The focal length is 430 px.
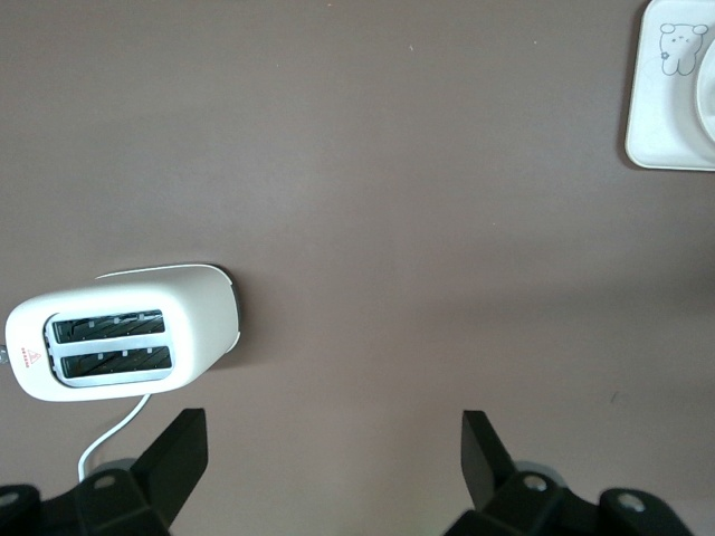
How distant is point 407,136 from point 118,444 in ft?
2.092

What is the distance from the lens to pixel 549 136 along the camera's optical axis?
0.581 metres

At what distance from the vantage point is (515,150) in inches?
23.03

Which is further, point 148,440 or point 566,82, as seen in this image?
point 148,440

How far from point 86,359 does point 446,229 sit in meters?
0.479

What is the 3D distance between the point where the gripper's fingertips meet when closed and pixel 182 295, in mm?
375

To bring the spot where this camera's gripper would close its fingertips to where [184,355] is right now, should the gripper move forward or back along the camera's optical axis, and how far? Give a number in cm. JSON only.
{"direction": "forward", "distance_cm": 31.9}

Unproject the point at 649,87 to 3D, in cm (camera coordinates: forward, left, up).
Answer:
(56.3, -37.9, 24.3)

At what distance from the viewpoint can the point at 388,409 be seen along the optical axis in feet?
2.118

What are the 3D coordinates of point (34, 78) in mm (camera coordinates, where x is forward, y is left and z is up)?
(591, 450, 267)

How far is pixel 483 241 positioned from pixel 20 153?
2.179 ft

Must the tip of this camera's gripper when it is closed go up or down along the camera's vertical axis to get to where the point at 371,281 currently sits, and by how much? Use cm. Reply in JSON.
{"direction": "up", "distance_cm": 4.9}

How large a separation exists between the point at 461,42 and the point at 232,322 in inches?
19.10

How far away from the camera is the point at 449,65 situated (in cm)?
57.2

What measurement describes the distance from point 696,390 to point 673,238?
22.8 centimetres

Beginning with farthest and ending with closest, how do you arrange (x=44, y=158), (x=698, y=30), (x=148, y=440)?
(x=148, y=440) → (x=44, y=158) → (x=698, y=30)

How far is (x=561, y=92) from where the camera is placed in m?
0.572

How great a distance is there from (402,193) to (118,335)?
0.395 metres

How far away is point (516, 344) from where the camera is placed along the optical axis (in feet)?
2.049

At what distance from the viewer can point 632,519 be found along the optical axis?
91mm

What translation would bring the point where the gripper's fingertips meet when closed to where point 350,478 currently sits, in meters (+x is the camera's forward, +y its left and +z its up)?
(0.500, 0.006, -0.255)

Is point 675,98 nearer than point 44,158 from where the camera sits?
Yes

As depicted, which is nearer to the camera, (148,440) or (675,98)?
(675,98)

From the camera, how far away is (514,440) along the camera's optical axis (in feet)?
2.120

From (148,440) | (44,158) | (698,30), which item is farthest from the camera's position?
(148,440)

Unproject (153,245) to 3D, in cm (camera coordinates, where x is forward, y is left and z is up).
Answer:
(62.1, 29.9, 4.0)

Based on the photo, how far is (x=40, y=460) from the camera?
0.676m
